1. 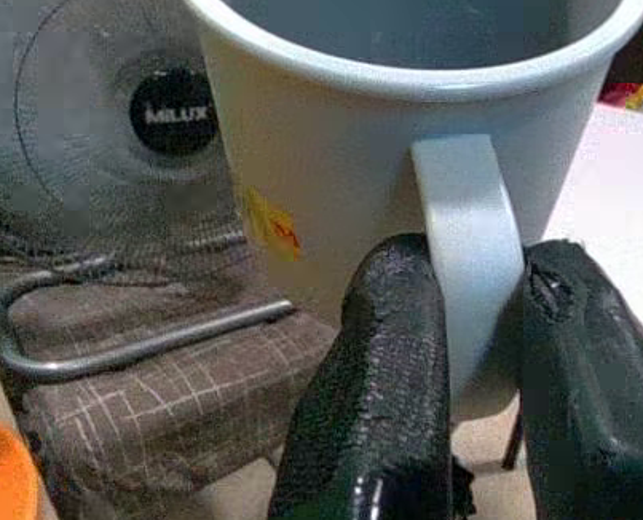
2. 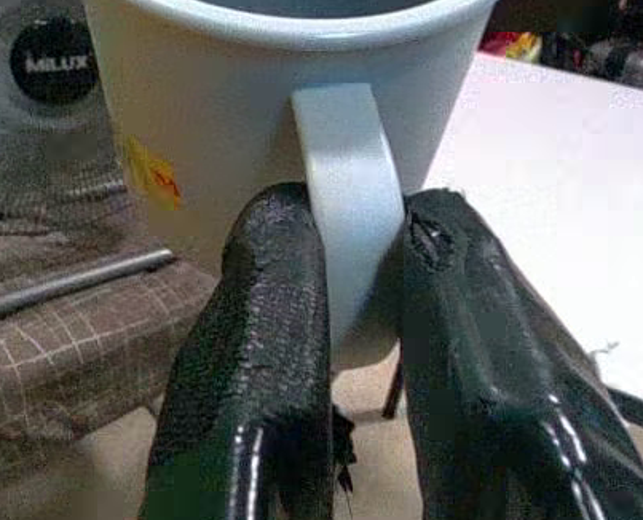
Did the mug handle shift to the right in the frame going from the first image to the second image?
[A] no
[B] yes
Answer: [A] no
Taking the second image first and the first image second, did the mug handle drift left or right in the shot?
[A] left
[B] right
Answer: [B] right
